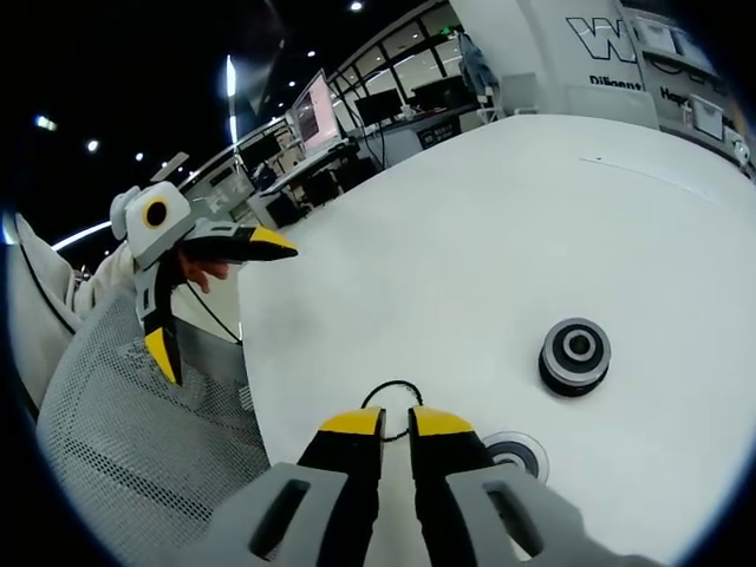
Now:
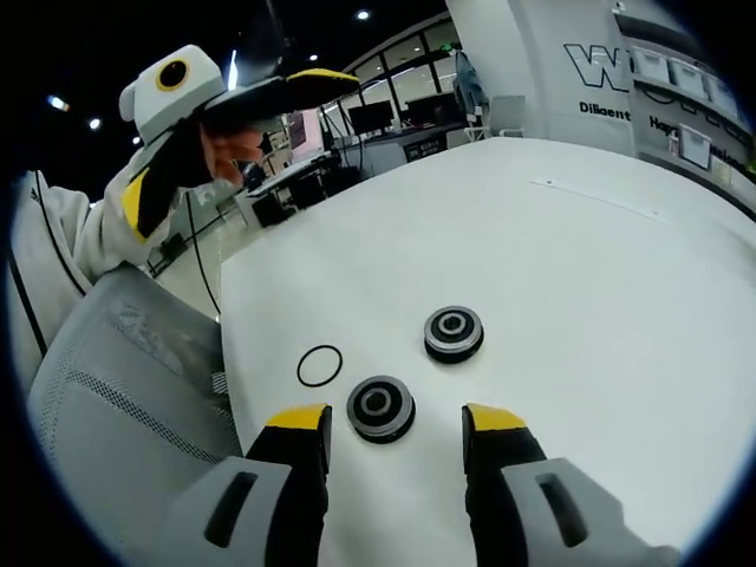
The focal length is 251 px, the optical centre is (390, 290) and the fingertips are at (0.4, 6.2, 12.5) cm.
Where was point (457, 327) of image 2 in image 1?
[586, 351]
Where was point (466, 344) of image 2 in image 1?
[598, 372]
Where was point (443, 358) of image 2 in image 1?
[565, 391]
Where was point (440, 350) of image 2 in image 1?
[567, 383]
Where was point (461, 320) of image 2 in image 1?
[589, 341]
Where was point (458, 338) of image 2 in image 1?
[588, 366]
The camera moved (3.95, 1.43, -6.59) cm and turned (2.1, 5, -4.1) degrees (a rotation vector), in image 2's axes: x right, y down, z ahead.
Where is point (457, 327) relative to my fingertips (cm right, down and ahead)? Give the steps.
Same point in image 1: (586, 351)
Lens distortion: too large to triangulate
Estimated depth ≈ 17.2 cm
Right of the camera ≈ 4.8 cm
Down from the camera ≈ 2.7 cm
From the fingertips = (right, down, depth) - fingertips = (4.8, 2.7, 17.2) - (0.4, 6.2, 12.5) = (4.4, -3.5, 4.7) cm
Is that point where the fingertips would close? no
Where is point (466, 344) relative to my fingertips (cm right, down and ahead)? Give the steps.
Same point in image 1: (598, 372)
Lens distortion: too large to triangulate
Estimated depth ≈ 15.8 cm
Right of the camera ≈ 5.0 cm
Down from the camera ≈ 3.6 cm
From the fingertips = (right, down, depth) - fingertips = (5.0, 3.6, 15.8) - (0.4, 6.2, 12.5) = (4.6, -2.6, 3.3) cm
Is that point where the fingertips would close? no
